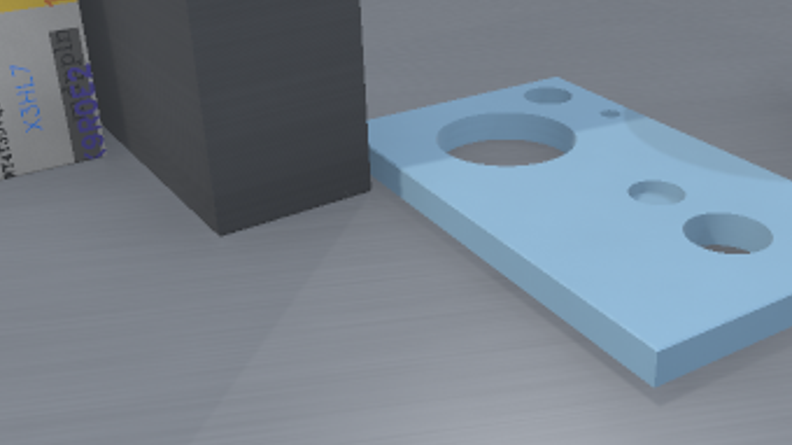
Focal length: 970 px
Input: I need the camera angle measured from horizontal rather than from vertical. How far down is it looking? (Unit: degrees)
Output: 27
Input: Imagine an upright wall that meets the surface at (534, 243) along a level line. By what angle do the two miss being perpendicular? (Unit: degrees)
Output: 1
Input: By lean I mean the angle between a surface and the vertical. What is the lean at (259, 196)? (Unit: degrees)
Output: 0
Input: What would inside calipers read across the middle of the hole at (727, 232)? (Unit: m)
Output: 0.02
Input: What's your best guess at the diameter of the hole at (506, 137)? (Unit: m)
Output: 0.04
